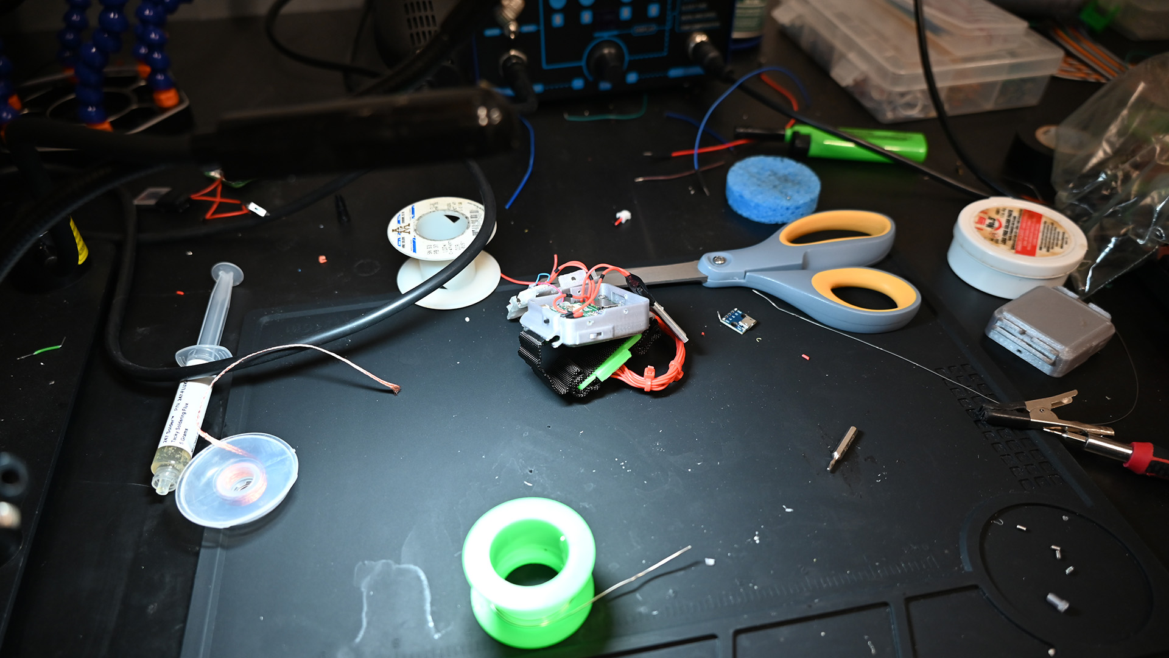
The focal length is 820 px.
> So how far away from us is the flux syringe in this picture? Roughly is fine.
16 inches
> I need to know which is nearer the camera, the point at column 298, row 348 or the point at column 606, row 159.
the point at column 298, row 348
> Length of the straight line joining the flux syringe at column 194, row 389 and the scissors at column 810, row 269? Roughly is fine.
13 inches
